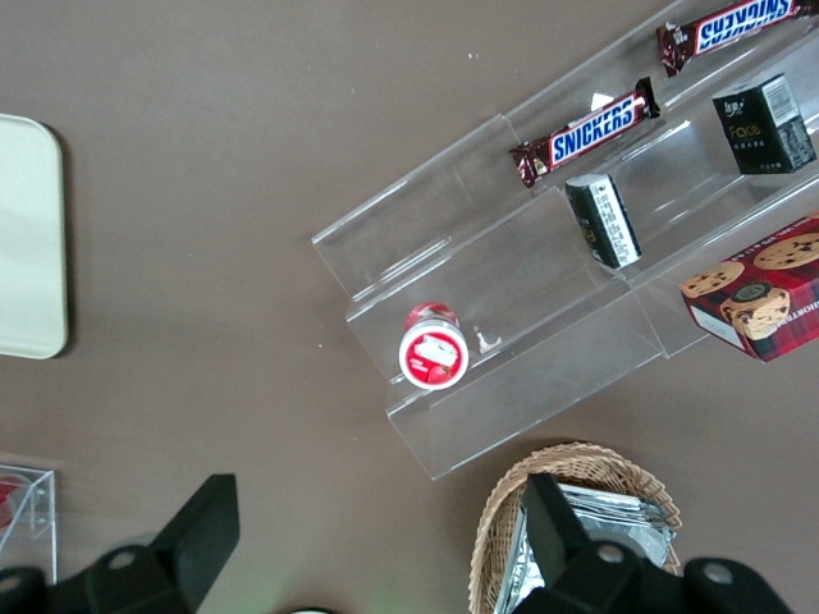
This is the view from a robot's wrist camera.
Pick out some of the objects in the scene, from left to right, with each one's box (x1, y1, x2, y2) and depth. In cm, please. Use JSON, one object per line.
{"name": "white plastic tray", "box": [0, 114, 68, 359], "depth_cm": 56.5}
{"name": "clear plastic tiered shelf", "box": [0, 464, 58, 583], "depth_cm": 60.5}
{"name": "clear plastic tiered shelf", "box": [314, 0, 819, 477], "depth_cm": 50.7}
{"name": "white red-capped bottle", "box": [399, 302, 468, 390], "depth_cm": 38.6}
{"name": "wicker basket", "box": [468, 443, 682, 614], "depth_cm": 56.6}
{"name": "brown candy bar", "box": [509, 78, 660, 187], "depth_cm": 47.2}
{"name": "small black box", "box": [566, 174, 641, 269], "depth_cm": 38.4}
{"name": "brown candy bar", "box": [656, 0, 819, 77], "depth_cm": 44.0}
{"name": "red cookie box", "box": [680, 212, 819, 362], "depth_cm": 31.5}
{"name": "small black box", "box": [713, 74, 816, 174], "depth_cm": 37.3}

